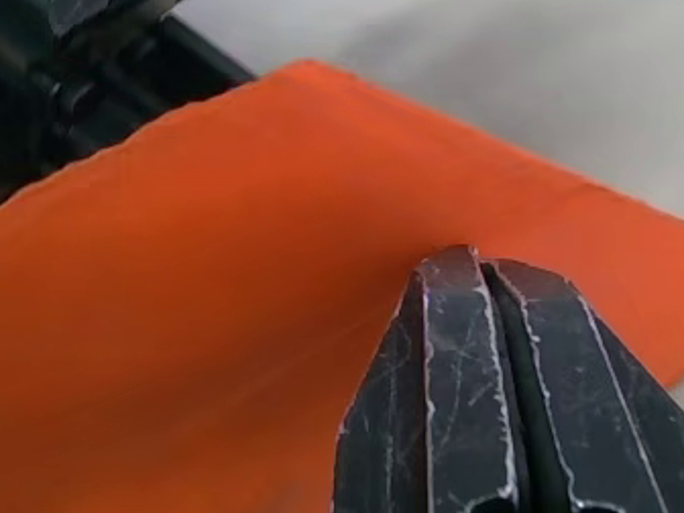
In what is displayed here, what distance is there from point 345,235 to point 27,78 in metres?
0.046

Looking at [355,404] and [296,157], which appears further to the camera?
[296,157]

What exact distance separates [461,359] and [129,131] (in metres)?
0.065

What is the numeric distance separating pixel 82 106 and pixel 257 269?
3.2 centimetres

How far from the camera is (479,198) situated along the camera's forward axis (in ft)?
0.375

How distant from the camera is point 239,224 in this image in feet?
0.371

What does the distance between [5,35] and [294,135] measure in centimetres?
3.8

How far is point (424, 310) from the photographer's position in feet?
0.248

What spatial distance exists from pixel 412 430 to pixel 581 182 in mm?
73

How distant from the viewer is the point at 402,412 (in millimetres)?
67

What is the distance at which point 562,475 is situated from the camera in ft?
0.195

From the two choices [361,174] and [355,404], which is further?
[361,174]

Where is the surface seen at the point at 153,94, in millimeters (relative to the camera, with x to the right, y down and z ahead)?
(-26, -22, 112)

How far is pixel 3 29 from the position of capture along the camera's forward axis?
0.098 m

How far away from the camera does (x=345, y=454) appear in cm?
6.7

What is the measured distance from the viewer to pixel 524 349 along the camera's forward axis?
0.071 meters

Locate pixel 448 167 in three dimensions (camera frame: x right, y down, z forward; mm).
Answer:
(16, -13, 119)

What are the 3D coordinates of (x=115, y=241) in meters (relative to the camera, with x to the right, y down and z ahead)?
(-0.031, -0.002, 0.113)

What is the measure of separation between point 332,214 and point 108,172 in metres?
0.031

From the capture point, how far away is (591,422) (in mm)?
63
